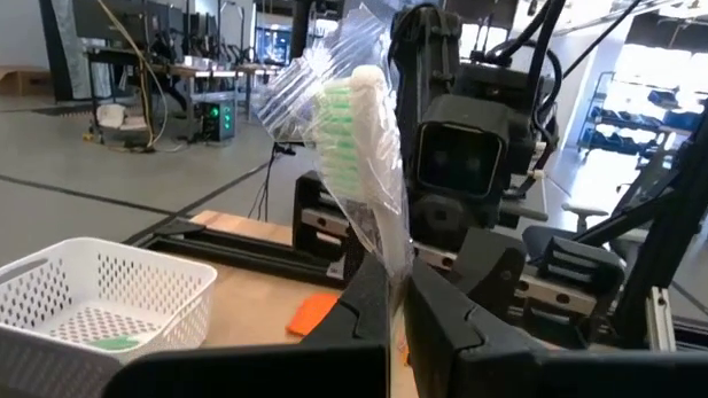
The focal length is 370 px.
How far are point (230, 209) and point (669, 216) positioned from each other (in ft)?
9.03

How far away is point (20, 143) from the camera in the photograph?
3.61m

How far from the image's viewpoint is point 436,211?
210mm

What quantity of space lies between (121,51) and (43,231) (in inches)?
95.47

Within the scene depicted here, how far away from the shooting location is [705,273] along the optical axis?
2991 millimetres

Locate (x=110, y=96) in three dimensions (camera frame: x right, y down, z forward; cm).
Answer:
(-285.8, -119.9, 440.2)

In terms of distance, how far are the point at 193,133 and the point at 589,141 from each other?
16.366 feet

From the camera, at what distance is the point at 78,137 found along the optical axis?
4105 millimetres

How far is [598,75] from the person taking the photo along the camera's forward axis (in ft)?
15.00

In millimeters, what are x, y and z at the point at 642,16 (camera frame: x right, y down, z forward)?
(3452, -2187, 4381)

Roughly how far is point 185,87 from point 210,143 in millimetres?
780

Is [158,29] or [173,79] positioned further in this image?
[173,79]

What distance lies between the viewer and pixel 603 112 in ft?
15.03

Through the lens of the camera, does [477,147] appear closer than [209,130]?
Yes

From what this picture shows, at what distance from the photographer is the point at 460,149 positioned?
20.4 cm

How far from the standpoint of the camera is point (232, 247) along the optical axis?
623 millimetres

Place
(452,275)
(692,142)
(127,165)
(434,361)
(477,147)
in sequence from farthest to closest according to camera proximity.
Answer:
(127,165), (692,142), (477,147), (452,275), (434,361)

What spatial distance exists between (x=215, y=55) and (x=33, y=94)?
9.358 ft

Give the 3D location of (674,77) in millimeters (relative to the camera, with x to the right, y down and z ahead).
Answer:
(3852, -1464, 4377)

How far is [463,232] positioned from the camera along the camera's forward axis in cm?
20.6

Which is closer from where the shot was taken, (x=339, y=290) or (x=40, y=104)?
(x=339, y=290)

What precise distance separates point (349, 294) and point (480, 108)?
15.9 centimetres

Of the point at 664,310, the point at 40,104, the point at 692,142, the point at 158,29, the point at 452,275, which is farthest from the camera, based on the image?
the point at 40,104
